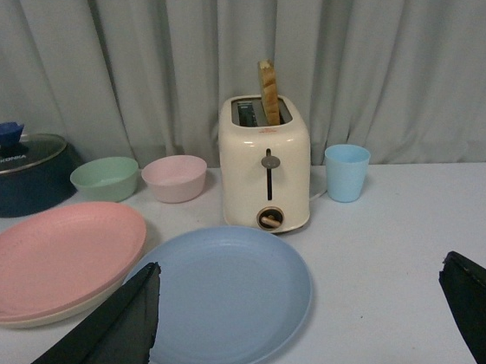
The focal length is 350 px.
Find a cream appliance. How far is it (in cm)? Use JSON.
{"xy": [264, 159], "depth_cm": 44.0}
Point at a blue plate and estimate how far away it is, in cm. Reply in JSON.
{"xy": [236, 286], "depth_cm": 43.1}
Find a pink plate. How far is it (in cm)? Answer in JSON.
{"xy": [56, 264], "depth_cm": 47.3}
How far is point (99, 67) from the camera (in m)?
0.589
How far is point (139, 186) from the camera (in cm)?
66.2
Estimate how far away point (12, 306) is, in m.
0.411
